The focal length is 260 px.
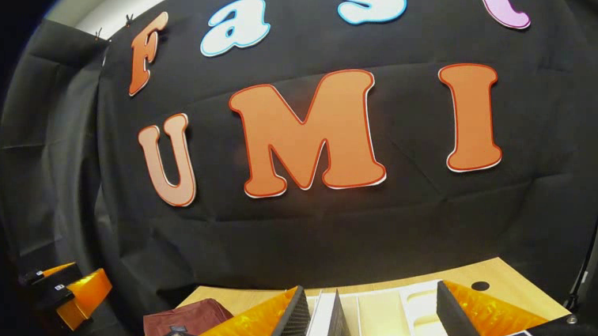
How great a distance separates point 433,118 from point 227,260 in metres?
0.759

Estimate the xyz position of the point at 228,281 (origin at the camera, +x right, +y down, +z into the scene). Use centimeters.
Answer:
(-26.1, 42.5, 77.3)

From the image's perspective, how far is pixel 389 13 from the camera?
51.7 cm

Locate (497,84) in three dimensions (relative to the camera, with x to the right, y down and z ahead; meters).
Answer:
(0.499, -0.264, 0.480)

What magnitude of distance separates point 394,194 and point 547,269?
0.718 meters

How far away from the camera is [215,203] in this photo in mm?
704

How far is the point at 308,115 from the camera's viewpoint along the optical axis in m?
0.591

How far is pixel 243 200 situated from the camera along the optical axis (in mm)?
680

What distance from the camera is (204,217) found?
0.728 metres

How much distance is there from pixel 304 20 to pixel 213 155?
0.470 m

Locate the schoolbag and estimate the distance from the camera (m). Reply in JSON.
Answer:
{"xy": [184, 321], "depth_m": 0.467}

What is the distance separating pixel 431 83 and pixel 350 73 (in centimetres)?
19.8

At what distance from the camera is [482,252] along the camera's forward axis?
59.3 centimetres

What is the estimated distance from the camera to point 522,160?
1.644 ft

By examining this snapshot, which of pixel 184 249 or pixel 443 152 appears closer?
pixel 443 152

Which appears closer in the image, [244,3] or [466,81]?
[466,81]

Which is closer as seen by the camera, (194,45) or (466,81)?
(466,81)

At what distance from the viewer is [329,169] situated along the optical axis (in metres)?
0.605
